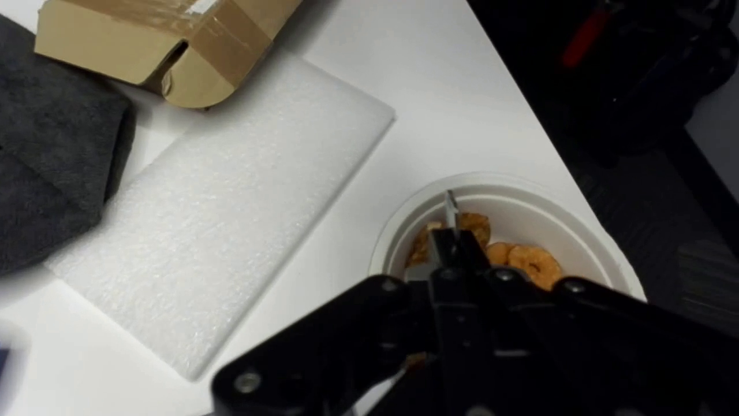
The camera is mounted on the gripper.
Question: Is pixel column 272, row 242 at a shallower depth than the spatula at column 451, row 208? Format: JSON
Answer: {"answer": false}

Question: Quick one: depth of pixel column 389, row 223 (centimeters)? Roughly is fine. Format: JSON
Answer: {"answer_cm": 23}

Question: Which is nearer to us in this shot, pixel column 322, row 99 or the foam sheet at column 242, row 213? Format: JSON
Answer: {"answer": "foam sheet at column 242, row 213"}

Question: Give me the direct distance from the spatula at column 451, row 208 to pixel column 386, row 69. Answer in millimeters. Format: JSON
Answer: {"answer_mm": 199}

